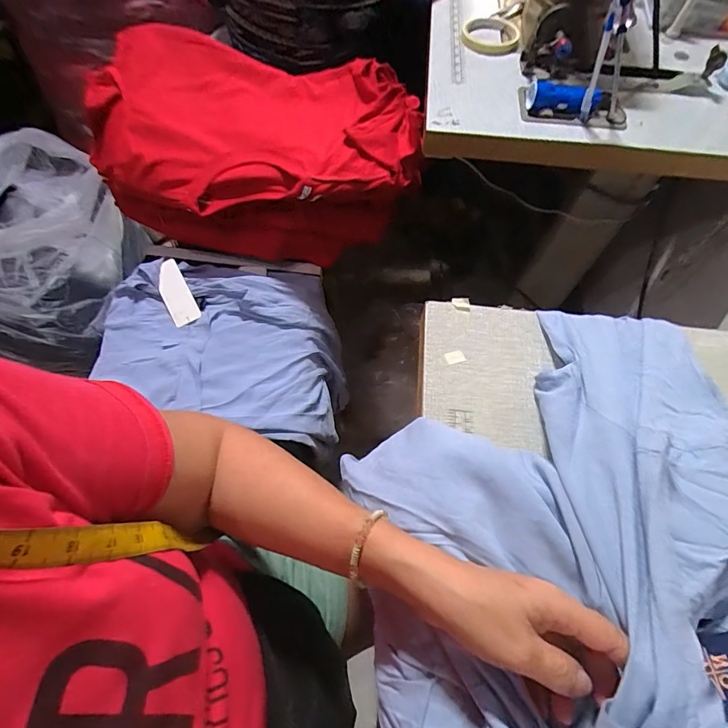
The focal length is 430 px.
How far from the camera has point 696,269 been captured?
800 millimetres

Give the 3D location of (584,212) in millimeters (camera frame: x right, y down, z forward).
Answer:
(419, -289, 813)

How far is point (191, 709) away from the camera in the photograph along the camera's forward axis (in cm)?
24.4

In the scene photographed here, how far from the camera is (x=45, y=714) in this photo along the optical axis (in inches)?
7.31

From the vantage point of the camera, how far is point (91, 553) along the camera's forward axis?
0.714ft

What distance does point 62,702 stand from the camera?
0.192 metres

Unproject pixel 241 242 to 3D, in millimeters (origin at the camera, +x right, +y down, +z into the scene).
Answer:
(-224, -221, 780)

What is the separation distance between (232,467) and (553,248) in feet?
2.720

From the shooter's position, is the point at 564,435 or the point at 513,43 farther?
the point at 513,43

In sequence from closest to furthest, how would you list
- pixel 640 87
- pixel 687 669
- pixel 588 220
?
pixel 687 669 → pixel 640 87 → pixel 588 220

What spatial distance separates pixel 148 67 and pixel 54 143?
55.9cm

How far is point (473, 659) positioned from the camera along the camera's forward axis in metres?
0.283

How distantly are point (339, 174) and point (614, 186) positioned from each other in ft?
1.593

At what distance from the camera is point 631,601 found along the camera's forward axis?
0.867 feet

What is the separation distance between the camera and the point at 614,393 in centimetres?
36.9

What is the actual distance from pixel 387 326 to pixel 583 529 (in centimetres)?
95.4

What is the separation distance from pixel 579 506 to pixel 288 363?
1.618ft

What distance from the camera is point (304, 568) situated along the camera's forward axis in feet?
1.546

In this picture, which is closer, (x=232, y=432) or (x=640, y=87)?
(x=232, y=432)

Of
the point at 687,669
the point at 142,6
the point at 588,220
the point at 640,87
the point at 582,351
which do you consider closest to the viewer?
the point at 687,669

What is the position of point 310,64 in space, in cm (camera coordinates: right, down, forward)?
(-11.7, -65.4, 93.4)

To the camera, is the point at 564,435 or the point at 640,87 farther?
the point at 640,87

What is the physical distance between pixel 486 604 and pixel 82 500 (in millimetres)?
238
